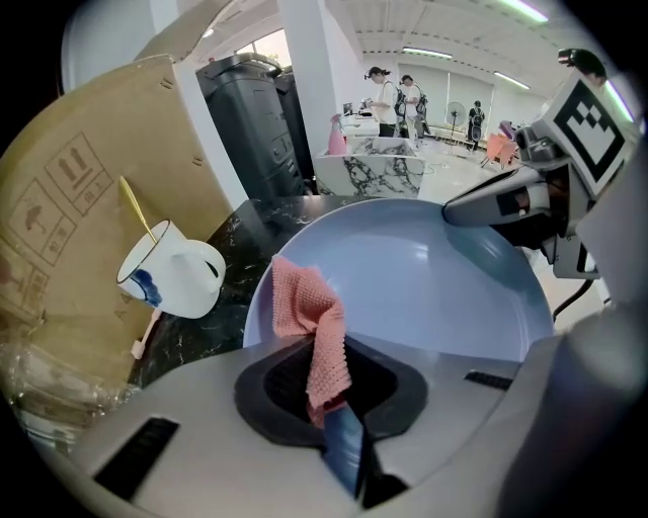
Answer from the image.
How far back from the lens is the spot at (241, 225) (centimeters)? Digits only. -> 23.8
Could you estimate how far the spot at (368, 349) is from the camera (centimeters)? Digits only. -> 7.6
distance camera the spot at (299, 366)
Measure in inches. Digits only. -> 3.0
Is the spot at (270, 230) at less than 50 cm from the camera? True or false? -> true
